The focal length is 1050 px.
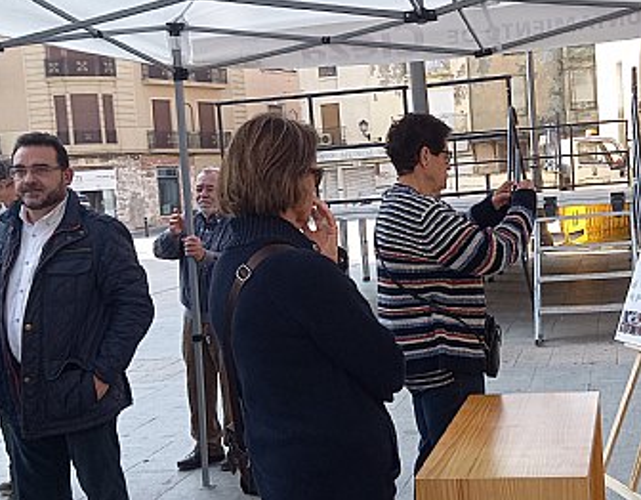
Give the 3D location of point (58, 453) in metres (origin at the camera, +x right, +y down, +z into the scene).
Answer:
(-1.05, 0.82, 4.36)

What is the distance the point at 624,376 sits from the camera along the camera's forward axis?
820 cm

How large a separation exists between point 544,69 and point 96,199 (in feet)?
69.3

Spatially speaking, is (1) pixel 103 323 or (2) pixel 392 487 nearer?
(2) pixel 392 487

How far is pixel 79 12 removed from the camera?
5.68 metres

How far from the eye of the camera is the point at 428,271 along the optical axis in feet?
12.3

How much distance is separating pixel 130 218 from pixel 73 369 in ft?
153

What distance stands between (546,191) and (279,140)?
8947 millimetres

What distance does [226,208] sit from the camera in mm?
2769

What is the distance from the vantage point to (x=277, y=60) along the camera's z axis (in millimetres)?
6438

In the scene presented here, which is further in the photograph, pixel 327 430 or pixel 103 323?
pixel 103 323

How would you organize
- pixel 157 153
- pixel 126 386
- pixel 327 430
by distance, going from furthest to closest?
pixel 157 153 > pixel 126 386 > pixel 327 430

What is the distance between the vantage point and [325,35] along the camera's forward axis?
5.97 meters

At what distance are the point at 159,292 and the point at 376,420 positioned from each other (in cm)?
1636

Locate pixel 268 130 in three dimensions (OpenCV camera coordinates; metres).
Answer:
(-0.13, -0.30, 2.71)

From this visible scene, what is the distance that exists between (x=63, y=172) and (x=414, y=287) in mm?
1538

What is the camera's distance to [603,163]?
2278cm

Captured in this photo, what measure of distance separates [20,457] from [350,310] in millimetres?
2369

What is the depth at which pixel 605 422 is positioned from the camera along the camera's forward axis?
672cm

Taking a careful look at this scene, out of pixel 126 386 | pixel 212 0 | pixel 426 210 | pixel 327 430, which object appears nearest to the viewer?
pixel 327 430

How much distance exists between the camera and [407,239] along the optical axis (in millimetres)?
3749

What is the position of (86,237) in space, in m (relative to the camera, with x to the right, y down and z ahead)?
(-0.90, -0.05, 4.21)

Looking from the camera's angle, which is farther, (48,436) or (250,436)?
(48,436)
